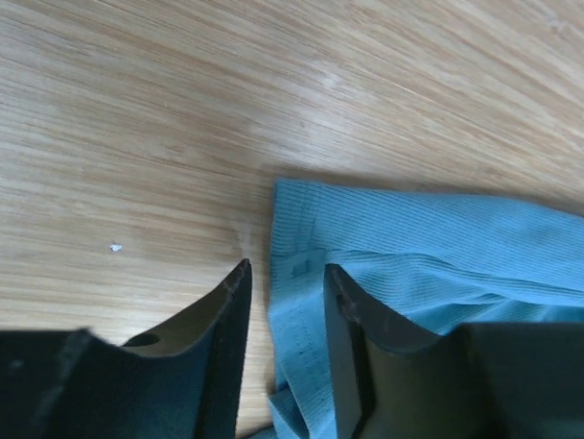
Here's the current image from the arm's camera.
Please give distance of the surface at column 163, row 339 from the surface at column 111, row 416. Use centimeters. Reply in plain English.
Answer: roughly 3.2 centimetres
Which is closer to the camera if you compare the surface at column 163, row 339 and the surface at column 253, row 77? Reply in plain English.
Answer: The closer one is the surface at column 163, row 339.
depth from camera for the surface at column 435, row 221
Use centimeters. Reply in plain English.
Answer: Its depth is about 16.0 centimetres.
